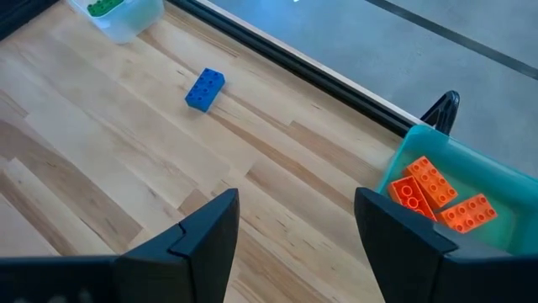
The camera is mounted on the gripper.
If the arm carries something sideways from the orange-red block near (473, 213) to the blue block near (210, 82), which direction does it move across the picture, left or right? left
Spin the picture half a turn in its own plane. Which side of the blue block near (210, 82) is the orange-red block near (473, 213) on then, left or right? left
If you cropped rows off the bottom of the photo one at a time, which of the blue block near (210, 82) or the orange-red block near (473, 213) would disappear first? the orange-red block
